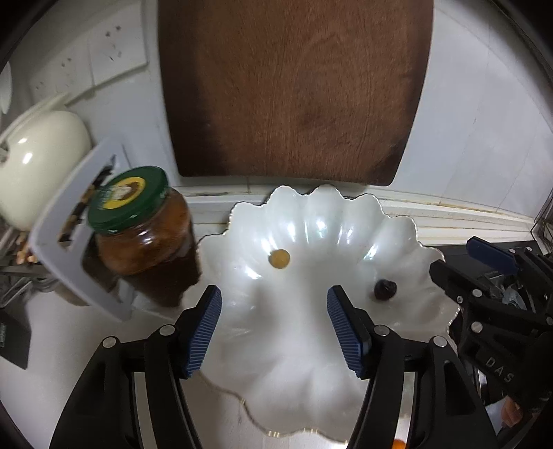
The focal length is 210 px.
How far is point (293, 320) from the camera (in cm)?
22.3
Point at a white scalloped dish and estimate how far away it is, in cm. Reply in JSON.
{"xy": [311, 363], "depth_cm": 18.8}
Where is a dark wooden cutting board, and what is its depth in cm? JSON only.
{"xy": [294, 86], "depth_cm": 16.3}
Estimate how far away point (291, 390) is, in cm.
16.0
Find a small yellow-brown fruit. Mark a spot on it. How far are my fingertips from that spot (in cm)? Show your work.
Where the fingertips would meet: pixel (273, 289), depth ≈ 13.1 cm
Small yellow-brown fruit: pixel (280, 258), depth ≈ 25.6 cm
Ahead = object depth - fingertip depth = 25.6 - 13.1 = 12.5 cm
Right of the fingertips ≈ 0.8 cm
Down from the fingertips ≈ -0.6 cm
Distance = sqrt(ahead^2 + right^2 + down^2) = sqrt(12.5^2 + 0.8^2 + (-0.6)^2) = 12.5 cm
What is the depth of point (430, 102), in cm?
17.7
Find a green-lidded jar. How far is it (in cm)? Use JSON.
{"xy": [142, 228], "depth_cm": 14.5}
